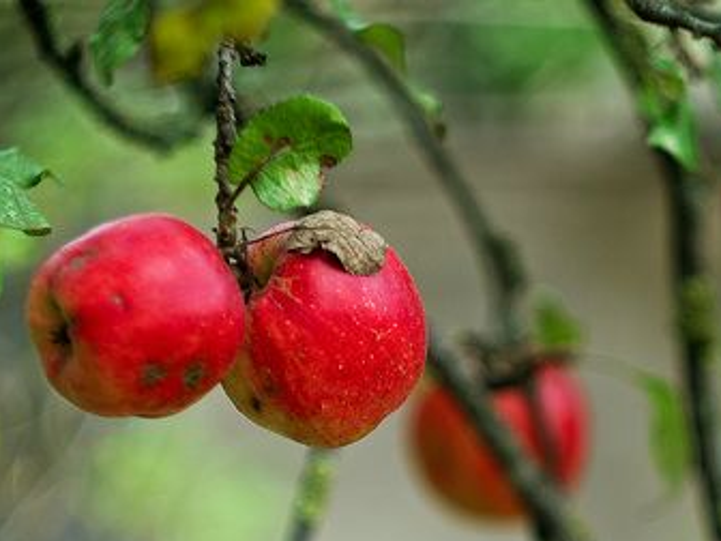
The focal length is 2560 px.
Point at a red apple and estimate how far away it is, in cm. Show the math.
Pixel: (327, 333)
Edges: (314, 445), (342, 215)
Span in the image = sqrt((342 - 314)^2 + (445 - 215)^2) = 232 px
Real span: about 6.8 cm
Depth = focal length * real span / span in the image = 2560 * 6.8 / 232 = 75.0 cm
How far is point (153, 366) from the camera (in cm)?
72.8
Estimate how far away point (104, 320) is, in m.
0.733
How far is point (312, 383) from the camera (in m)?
0.749
